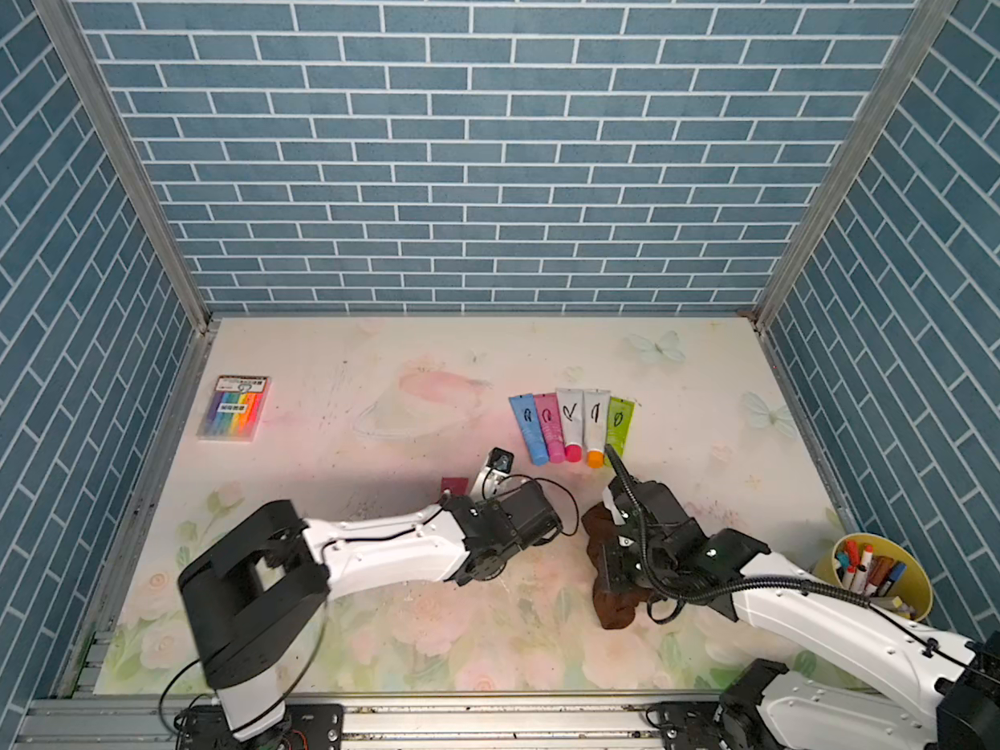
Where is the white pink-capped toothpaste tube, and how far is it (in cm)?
(570, 401), 108.3 cm
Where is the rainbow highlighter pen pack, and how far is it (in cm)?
(233, 411), 106.3 cm
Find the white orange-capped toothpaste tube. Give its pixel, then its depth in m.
(596, 402), 1.074 m
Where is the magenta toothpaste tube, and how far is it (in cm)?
(547, 403), 108.7 cm
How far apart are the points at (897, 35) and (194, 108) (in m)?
1.05
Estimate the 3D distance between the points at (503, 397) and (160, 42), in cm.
77.1
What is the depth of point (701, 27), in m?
0.84
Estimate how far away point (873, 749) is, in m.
0.53
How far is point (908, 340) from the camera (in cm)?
87.4
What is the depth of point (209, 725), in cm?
75.3
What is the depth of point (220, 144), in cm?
97.7
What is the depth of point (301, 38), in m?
0.85
